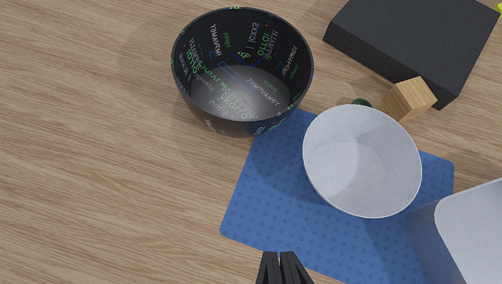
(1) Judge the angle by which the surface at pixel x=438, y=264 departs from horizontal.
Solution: 90 deg
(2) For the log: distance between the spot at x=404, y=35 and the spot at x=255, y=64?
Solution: 23.4 cm
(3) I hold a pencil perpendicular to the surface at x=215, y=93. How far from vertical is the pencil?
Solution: 0 deg
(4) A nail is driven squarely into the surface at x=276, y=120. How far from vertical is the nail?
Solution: 86 deg
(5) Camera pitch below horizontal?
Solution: 65 deg
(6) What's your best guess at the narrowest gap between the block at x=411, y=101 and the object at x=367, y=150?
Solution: 4.1 cm
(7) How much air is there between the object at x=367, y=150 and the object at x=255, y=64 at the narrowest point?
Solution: 2.6 cm
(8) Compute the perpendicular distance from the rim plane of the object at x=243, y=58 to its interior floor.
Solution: 7.2 cm
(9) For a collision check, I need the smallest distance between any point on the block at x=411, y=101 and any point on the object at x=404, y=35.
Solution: 0.5 cm
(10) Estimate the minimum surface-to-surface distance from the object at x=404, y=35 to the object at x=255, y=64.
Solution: 8.6 cm
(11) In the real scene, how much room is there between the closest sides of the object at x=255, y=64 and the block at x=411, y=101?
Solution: 12.6 cm
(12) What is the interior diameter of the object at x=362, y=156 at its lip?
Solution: 14.3 cm
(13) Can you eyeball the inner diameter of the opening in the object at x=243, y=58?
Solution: 17.2 cm
